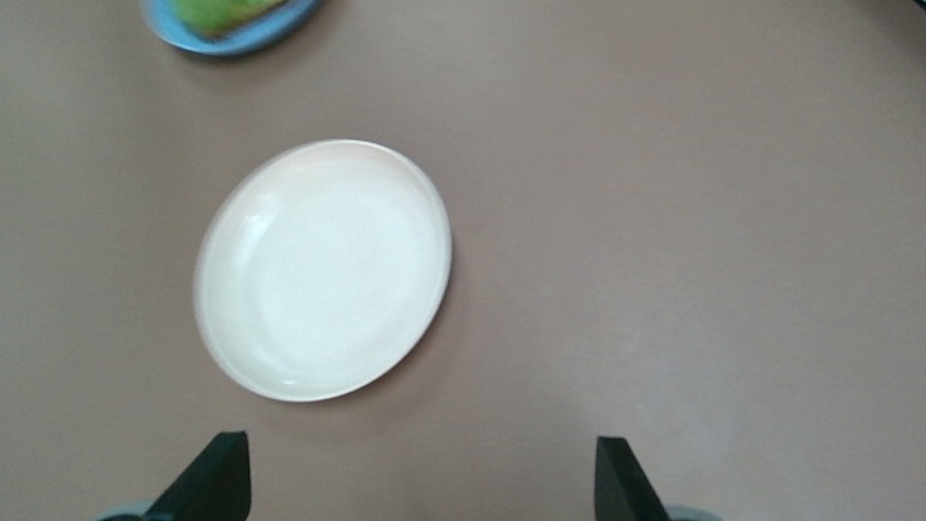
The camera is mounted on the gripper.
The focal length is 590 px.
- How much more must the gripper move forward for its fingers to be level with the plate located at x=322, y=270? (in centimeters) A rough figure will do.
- 29 centimeters
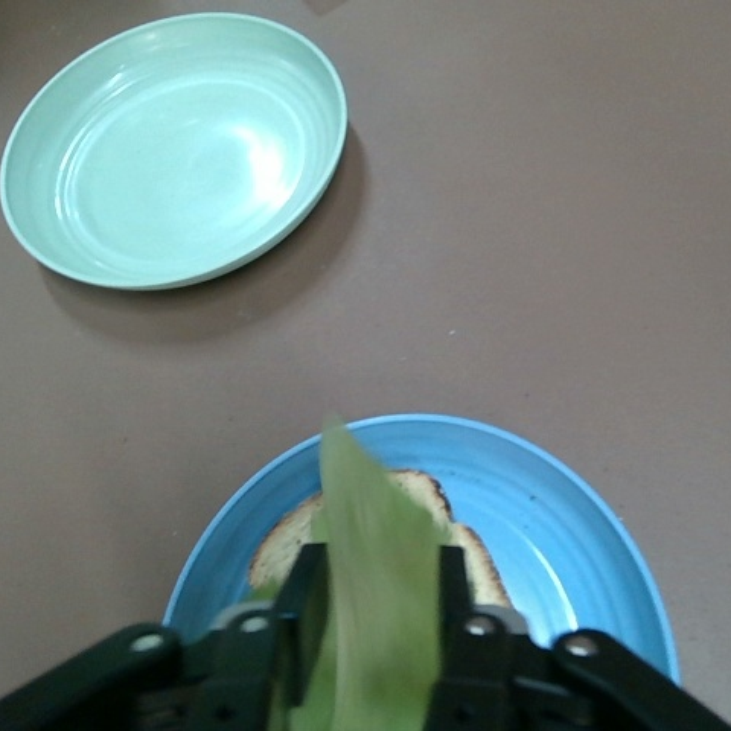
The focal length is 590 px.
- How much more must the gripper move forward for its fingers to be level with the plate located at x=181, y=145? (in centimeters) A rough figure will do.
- 20 centimeters
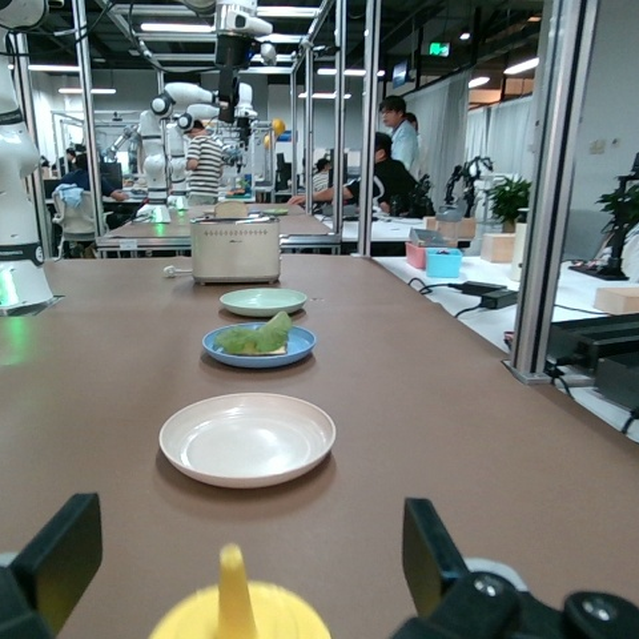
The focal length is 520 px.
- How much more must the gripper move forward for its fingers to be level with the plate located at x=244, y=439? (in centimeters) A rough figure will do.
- 43 centimeters
